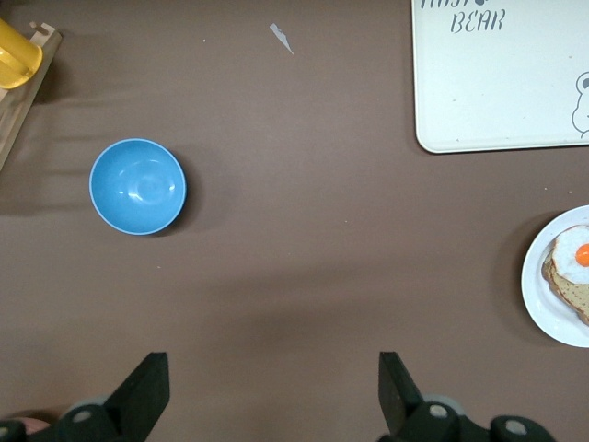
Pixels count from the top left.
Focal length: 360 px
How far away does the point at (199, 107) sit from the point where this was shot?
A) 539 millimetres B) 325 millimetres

A

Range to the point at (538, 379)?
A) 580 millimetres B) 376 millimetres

A

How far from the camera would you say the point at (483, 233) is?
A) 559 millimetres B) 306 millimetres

A

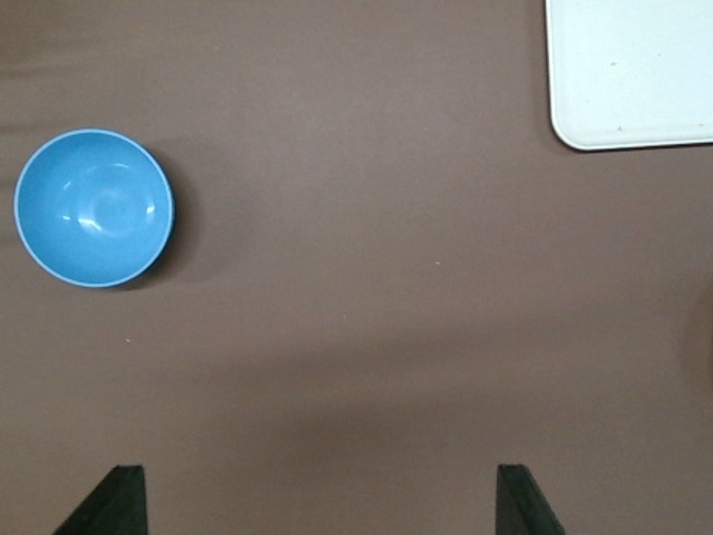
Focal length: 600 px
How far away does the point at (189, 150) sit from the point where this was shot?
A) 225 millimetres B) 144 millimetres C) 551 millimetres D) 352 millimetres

C

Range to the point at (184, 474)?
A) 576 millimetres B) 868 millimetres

A

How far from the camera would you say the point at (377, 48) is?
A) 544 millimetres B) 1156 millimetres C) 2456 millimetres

A

